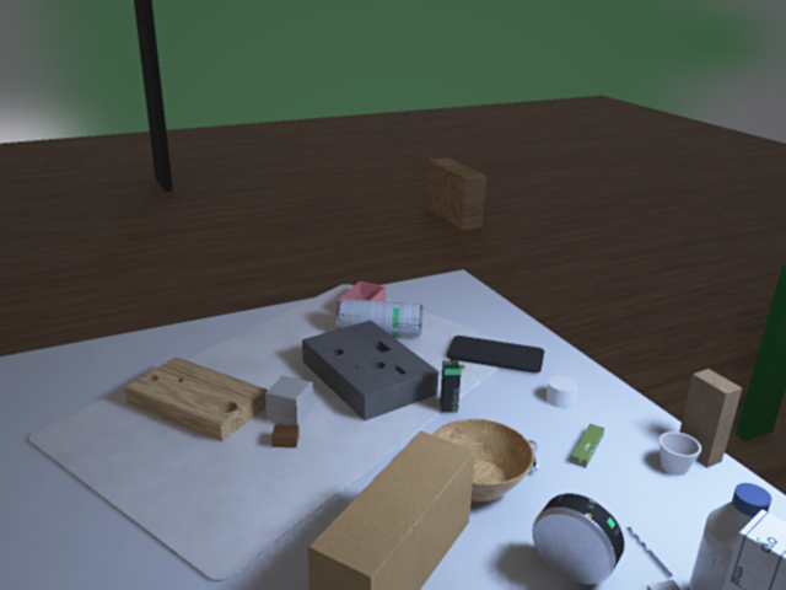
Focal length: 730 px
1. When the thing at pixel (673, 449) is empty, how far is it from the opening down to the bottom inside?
3 centimeters.
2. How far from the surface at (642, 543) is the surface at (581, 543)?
11 centimeters.
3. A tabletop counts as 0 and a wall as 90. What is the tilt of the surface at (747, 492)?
0 deg.
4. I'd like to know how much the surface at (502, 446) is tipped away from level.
59 deg.
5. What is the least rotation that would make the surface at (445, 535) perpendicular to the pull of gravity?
90 deg.
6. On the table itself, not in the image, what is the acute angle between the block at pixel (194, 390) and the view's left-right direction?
29 deg.
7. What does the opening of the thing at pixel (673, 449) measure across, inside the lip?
4 centimeters.
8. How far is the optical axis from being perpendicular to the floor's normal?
26 deg.
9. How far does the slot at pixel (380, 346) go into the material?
1 centimeter.
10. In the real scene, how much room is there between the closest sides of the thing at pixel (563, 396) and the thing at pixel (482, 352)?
5 centimeters.
